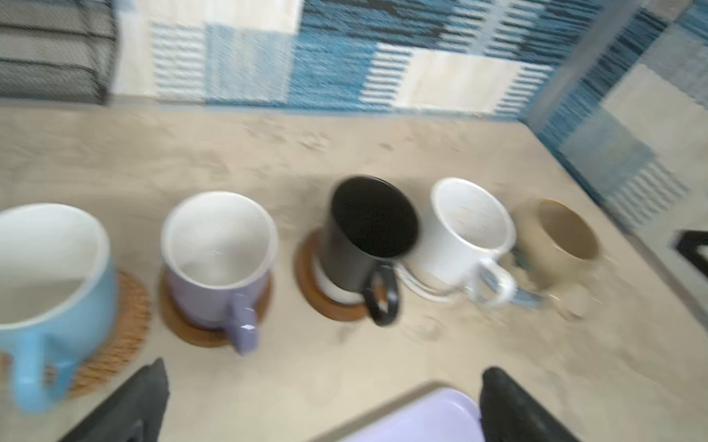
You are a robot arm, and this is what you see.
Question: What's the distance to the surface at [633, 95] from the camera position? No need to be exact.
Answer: The depth is 64 cm.

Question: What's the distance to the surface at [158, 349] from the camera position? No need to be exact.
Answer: The depth is 30 cm.

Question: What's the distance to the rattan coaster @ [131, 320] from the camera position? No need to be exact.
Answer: The depth is 30 cm.

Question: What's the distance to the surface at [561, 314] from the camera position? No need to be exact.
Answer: The depth is 48 cm.

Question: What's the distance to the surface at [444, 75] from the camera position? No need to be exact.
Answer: The depth is 64 cm.

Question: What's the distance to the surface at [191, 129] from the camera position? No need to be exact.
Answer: The depth is 45 cm.

